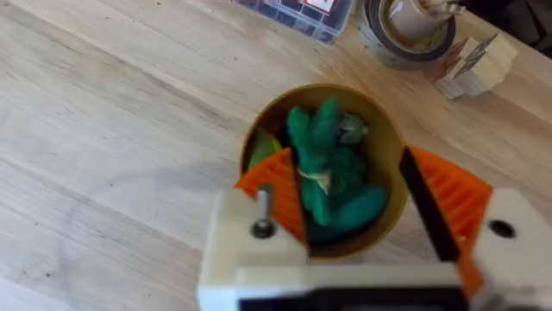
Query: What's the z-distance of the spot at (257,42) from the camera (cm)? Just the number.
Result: 38.3
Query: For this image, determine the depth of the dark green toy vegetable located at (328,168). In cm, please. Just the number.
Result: 28.0
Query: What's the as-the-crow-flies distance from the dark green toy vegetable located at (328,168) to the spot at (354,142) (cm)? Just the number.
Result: 5.1
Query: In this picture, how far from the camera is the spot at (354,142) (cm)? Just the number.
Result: 31.1
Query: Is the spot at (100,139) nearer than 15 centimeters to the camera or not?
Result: no
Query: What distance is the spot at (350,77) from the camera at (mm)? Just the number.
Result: 394
